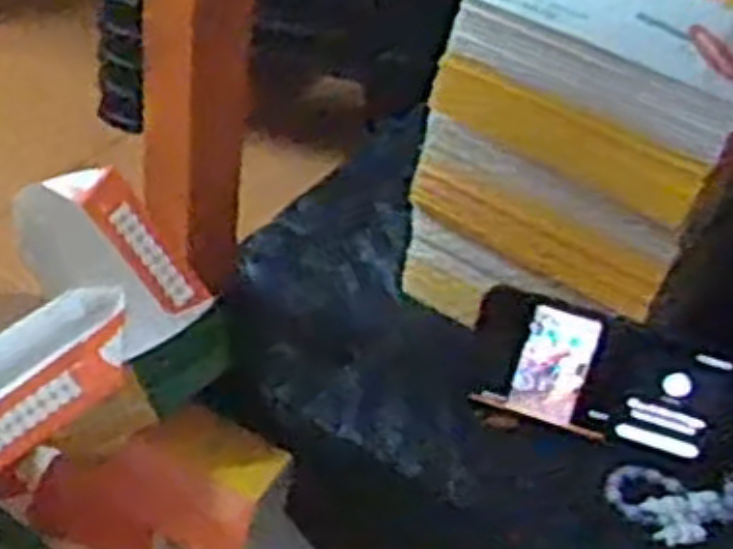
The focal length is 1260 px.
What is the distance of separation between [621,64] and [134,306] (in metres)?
0.32

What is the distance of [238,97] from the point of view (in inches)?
30.90

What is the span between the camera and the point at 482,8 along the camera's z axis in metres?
0.79

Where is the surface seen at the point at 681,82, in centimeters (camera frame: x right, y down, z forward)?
(16.6, -10.2, 73.5)

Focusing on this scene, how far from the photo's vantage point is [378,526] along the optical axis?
845 millimetres

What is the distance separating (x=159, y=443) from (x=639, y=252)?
12.33 inches

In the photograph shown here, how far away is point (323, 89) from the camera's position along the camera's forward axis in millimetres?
1300

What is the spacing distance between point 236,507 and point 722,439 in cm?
29.9

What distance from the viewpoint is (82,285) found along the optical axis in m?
0.80

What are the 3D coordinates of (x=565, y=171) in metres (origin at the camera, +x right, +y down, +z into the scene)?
(0.117, -0.061, 0.804)

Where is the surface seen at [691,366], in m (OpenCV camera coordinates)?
(0.194, 0.058, 0.815)

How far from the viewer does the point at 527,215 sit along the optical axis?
0.84m

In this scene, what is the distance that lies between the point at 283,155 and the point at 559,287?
0.41 m

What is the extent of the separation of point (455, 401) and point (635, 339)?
4.55 inches

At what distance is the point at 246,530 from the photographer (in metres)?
0.78

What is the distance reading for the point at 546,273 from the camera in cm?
85.7

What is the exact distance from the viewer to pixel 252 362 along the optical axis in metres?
0.85
